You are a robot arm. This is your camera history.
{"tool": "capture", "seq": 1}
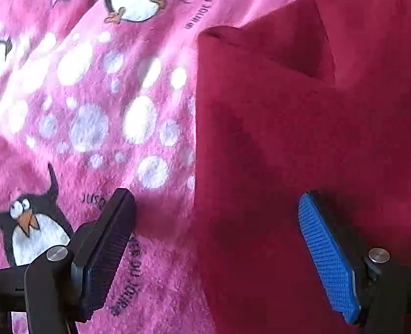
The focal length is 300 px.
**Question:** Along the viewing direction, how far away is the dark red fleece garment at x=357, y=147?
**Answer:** 108 millimeters

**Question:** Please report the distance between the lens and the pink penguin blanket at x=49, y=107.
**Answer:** 129 millimeters

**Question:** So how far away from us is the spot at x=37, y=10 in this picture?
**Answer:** 140 millimeters

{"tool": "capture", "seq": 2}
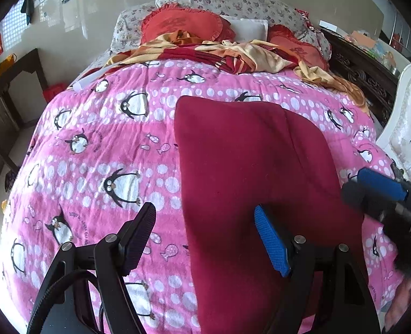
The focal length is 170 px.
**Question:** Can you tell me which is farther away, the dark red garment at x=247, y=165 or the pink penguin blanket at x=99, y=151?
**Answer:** the pink penguin blanket

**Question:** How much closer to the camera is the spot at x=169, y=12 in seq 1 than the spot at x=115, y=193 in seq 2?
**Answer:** 48 millimeters

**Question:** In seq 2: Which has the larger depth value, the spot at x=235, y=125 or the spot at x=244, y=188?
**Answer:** the spot at x=235, y=125

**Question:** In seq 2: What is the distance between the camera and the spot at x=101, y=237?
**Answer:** 150 millimeters

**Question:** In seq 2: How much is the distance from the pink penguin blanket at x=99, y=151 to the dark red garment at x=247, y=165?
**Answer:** 202 millimeters

